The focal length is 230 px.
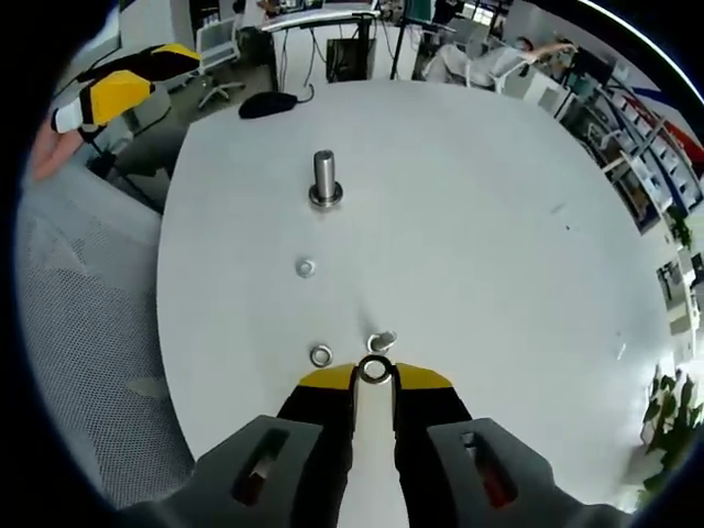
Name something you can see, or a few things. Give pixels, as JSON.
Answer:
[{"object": "washer", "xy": [375, 371]}, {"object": "stud", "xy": [381, 341]}]

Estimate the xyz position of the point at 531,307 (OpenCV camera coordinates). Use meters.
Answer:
(0.193, 0.053, 0.222)

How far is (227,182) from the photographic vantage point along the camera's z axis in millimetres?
257

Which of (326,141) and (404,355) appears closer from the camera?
(404,355)

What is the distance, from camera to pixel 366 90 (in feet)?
1.30

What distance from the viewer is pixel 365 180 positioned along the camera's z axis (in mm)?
273

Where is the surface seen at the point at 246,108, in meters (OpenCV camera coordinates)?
(-0.220, -0.279, 0.312)

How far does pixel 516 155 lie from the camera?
14.02 inches

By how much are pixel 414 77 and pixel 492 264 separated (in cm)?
243.6

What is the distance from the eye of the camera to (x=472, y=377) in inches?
7.32

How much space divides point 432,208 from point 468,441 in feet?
0.83

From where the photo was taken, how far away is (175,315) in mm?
179

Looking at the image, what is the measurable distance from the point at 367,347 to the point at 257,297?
111mm

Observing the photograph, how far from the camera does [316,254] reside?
8.85 inches

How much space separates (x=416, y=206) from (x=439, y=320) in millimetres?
133

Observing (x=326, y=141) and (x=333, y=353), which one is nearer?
(x=333, y=353)

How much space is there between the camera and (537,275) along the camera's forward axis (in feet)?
0.79

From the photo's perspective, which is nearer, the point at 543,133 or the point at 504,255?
the point at 504,255
